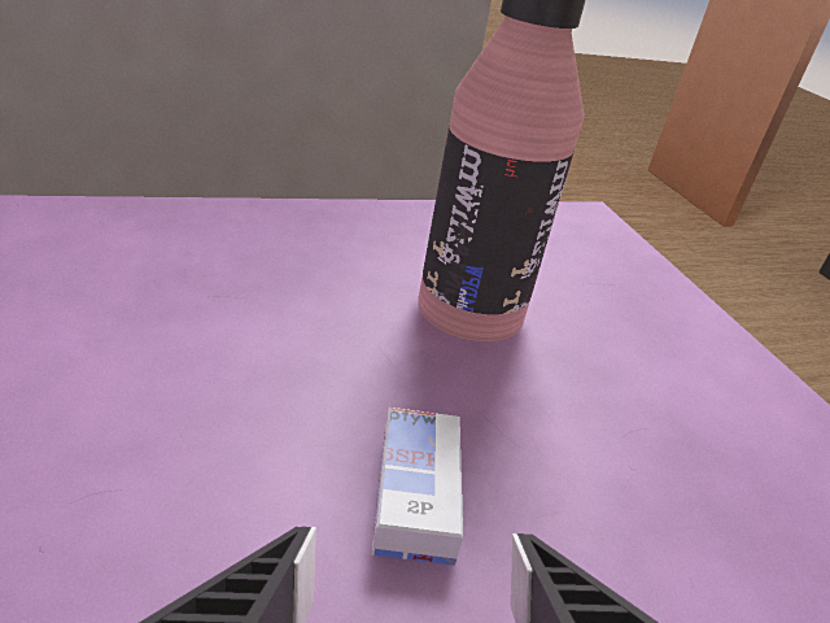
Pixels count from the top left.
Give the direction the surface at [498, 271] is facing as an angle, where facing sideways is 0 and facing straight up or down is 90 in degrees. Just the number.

0

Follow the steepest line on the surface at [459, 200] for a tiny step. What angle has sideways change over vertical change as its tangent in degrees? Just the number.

0

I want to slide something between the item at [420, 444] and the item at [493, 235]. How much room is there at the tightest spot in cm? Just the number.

6.8

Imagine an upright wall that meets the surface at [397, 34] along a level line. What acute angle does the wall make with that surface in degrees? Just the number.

0

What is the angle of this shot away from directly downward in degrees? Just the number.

56

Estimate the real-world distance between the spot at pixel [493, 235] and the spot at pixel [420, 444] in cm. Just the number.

9.6

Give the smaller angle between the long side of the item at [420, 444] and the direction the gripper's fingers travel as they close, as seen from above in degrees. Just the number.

89

